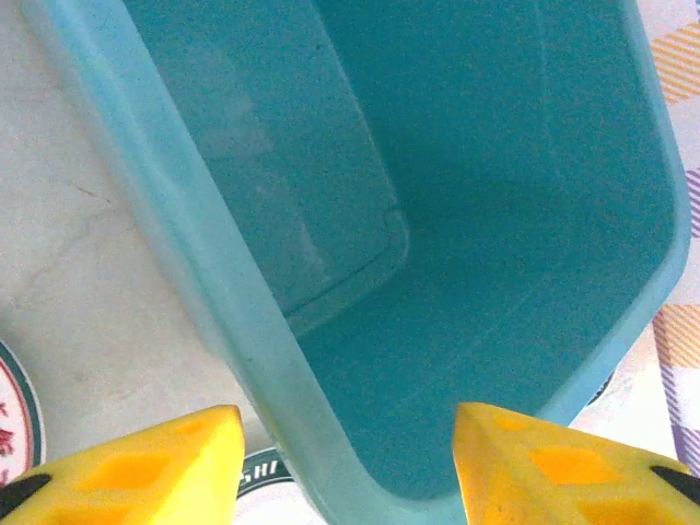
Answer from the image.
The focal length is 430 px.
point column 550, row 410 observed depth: 14.3 cm
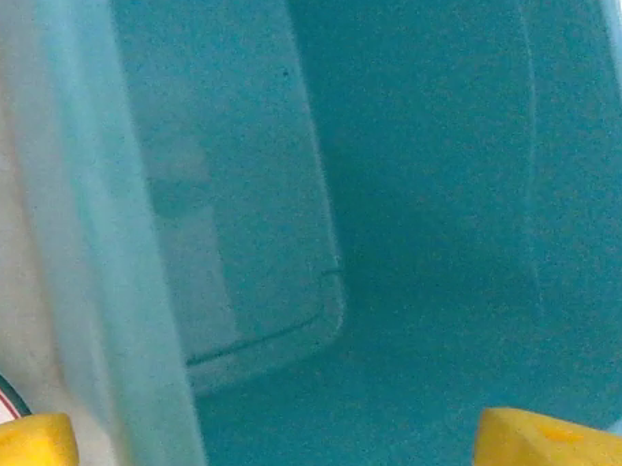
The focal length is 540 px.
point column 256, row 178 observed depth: 32.2 cm
